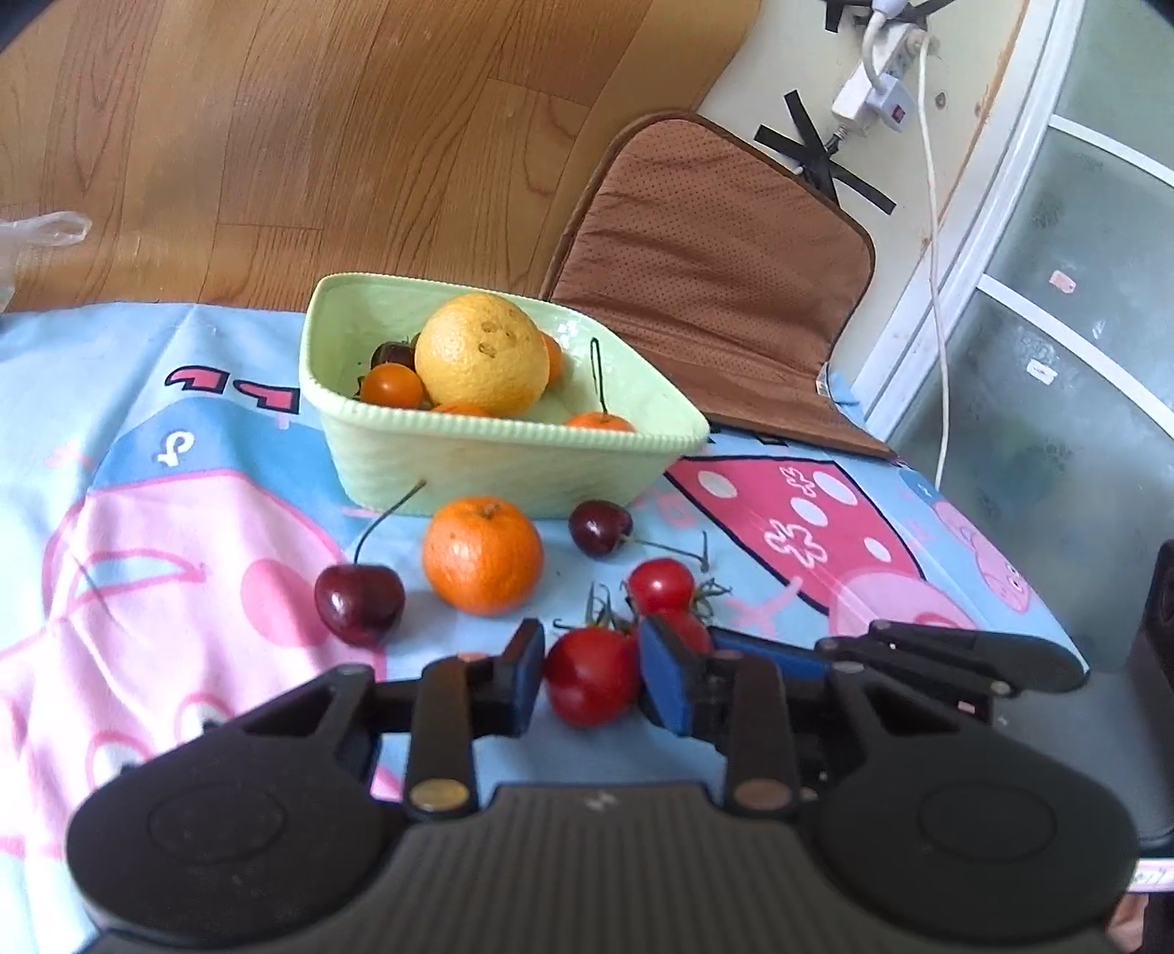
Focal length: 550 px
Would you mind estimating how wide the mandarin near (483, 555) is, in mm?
40 millimeters

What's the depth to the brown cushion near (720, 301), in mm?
512 millimeters

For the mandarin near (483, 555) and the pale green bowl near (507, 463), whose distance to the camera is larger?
the pale green bowl

